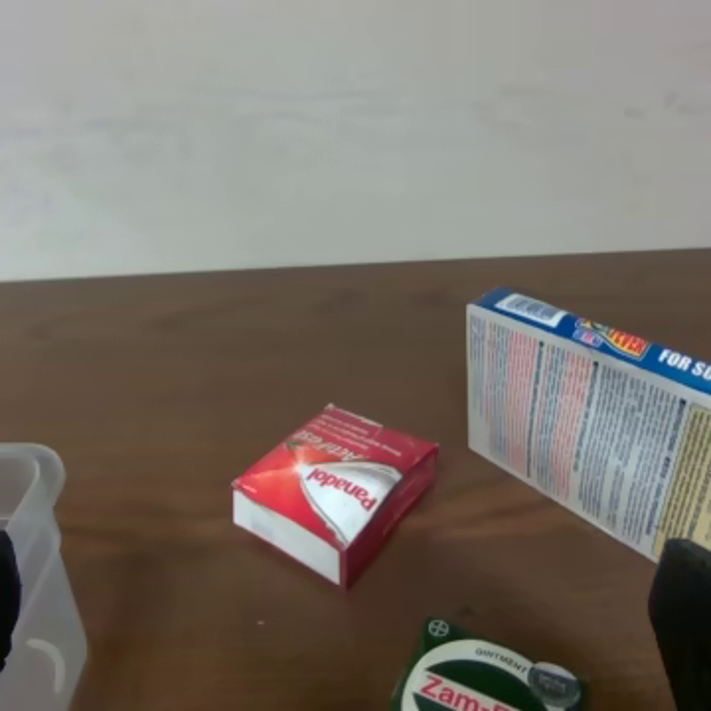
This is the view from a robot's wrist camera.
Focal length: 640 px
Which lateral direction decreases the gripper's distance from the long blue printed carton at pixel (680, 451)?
right
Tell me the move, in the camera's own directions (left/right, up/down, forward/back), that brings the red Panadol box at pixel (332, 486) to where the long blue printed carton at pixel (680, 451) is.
right 0.142 m; up 0.023 m; back 0.042 m
